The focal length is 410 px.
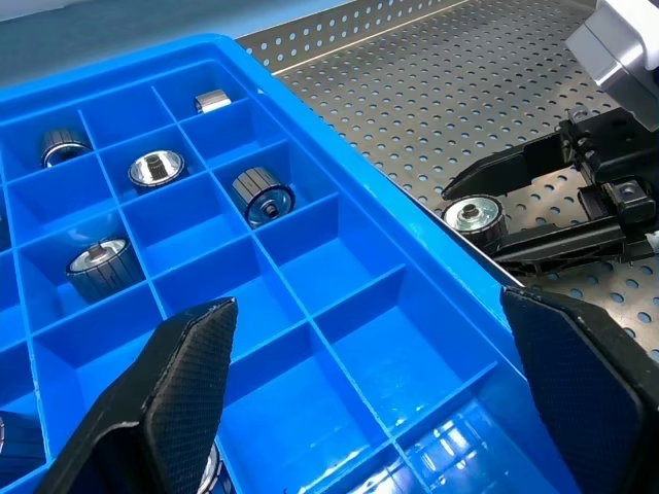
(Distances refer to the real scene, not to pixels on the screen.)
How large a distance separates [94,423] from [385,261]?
154 mm

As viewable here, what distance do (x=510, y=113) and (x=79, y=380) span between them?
0.365 metres

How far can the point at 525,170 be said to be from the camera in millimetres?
239

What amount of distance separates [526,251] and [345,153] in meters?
0.102

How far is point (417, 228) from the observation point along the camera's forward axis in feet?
0.554

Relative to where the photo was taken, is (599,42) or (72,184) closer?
(599,42)

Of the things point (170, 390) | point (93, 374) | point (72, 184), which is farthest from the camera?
point (72, 184)

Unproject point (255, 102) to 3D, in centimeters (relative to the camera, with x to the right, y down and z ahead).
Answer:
(-4.7, -9.4, 25.9)

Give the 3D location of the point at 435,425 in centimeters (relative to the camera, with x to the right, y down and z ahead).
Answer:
(4.3, 7.1, 16.4)

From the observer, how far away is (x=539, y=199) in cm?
26.2

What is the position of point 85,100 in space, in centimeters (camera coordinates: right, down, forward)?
(-15.6, -9.6, 25.8)

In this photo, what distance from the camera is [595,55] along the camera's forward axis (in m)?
0.149

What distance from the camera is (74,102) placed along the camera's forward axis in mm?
256

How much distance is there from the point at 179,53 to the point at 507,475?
30.7cm

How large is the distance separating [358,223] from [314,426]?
9.7cm

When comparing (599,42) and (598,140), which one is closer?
(599,42)

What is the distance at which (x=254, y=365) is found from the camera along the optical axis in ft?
0.557

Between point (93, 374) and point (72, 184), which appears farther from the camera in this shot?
point (72, 184)

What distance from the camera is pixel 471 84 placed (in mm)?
398

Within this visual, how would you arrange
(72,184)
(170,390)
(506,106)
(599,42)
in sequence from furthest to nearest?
(506,106) → (72,184) → (599,42) → (170,390)

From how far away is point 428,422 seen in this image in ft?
0.504

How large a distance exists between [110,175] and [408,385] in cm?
21.0

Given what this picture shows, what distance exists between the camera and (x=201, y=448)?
0.253 feet
